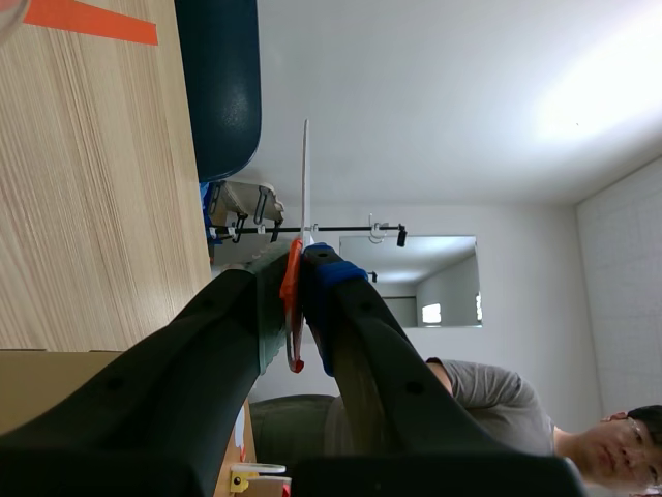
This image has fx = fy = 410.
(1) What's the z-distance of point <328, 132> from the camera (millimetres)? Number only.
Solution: 1726
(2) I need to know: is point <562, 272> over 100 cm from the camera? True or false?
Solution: True
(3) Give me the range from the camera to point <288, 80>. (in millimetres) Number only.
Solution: 1401
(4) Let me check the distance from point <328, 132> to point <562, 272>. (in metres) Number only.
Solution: 1.714
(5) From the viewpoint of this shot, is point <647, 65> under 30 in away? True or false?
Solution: False
